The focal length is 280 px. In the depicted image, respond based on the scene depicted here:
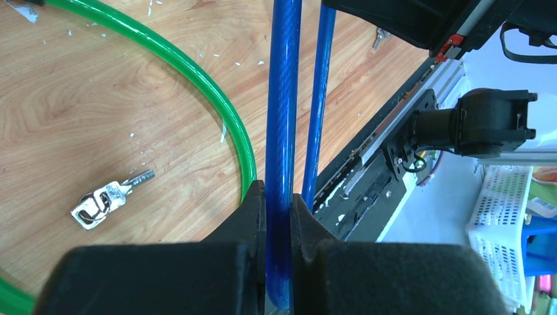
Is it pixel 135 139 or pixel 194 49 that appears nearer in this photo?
pixel 135 139

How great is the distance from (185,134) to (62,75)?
0.084 m

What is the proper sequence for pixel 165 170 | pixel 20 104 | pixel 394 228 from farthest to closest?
1. pixel 394 228
2. pixel 165 170
3. pixel 20 104

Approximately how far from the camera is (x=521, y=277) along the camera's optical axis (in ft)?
1.970

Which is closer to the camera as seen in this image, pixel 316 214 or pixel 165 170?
pixel 165 170

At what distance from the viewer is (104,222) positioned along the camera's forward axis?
0.613 ft

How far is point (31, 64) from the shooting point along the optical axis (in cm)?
16.1

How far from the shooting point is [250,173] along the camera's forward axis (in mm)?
249

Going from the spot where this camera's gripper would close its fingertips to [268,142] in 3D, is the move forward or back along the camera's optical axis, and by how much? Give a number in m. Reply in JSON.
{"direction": "back", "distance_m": 0.039}

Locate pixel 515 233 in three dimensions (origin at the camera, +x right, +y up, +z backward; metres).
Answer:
(0.477, -0.150, -0.577)

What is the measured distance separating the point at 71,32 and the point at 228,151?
133 millimetres

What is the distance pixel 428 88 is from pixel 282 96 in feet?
1.657

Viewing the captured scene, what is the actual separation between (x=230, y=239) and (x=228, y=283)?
4.8 centimetres

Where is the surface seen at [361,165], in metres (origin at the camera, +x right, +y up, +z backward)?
(0.106, -0.007, -0.384)

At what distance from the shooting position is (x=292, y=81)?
0.345 ft

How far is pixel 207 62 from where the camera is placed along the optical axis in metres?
0.233

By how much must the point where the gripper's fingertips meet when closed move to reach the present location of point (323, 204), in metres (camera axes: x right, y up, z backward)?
(0.048, -0.033, -0.184)

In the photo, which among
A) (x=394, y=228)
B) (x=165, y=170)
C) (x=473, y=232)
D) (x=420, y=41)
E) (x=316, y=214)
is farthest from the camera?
(x=473, y=232)

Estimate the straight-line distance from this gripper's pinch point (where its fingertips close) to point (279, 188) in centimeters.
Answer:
3.9

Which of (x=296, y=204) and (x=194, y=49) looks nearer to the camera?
(x=296, y=204)

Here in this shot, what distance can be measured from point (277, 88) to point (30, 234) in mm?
170

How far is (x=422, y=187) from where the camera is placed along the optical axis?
19.89 inches

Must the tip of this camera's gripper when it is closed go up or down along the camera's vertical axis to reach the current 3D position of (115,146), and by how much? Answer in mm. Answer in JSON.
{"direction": "up", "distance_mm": 28}

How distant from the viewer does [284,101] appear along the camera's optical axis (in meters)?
0.106

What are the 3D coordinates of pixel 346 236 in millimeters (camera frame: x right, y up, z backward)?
(79, -96, -357)

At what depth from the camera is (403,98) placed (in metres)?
0.457

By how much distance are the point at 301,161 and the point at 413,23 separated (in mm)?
165
